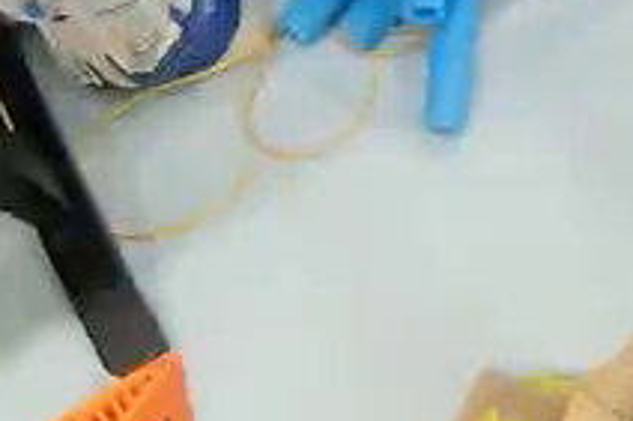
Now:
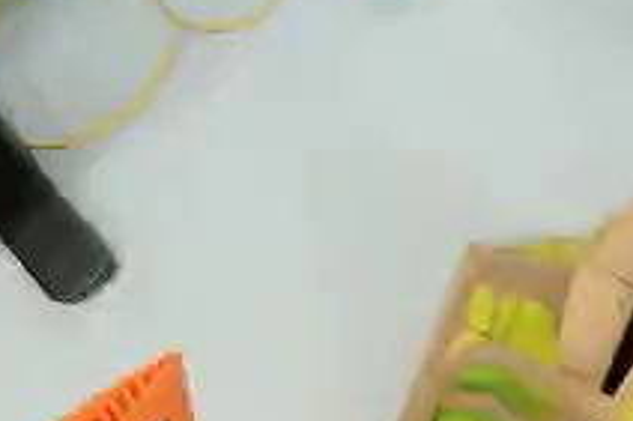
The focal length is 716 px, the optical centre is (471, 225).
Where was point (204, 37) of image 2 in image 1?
[281, 162]
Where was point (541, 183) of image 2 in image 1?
[555, 323]
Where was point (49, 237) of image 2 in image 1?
[116, 316]
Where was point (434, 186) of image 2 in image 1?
[459, 314]
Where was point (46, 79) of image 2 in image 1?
[139, 180]
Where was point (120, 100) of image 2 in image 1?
[199, 205]
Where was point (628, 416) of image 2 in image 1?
out of view
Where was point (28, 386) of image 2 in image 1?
out of view
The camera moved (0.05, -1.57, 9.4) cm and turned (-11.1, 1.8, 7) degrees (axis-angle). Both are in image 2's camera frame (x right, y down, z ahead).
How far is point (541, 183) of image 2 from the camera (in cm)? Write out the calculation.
Match in image 1: (555, 323)
Lens distortion: small
Without the rotation = (555, 323) rotated by (11.1, -1.8, -7) degrees = (535, 174)
Disparity in y = 174 − 183 = -9 px, too small to triangulate
Depth ≈ 77.3 cm
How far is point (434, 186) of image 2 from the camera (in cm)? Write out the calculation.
Match in image 1: (459, 314)
Lens distortion: small
Without the rotation = (459, 314) rotated by (11.1, -1.8, -7) degrees = (439, 177)
Disparity in y = 177 − 186 = -9 px, too small to triangulate
Depth ≈ 77.2 cm
